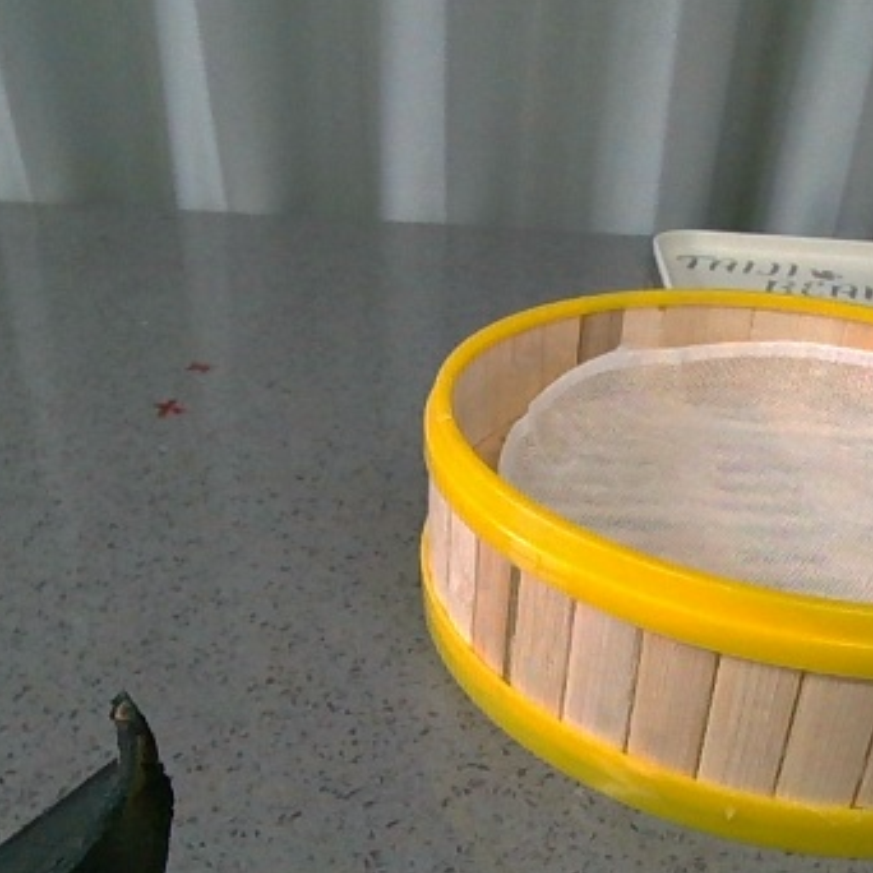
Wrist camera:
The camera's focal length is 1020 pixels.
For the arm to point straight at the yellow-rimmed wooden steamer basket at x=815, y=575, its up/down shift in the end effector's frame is 0.077 meters down.
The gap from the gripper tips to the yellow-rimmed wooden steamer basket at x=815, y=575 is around 0.205 meters.
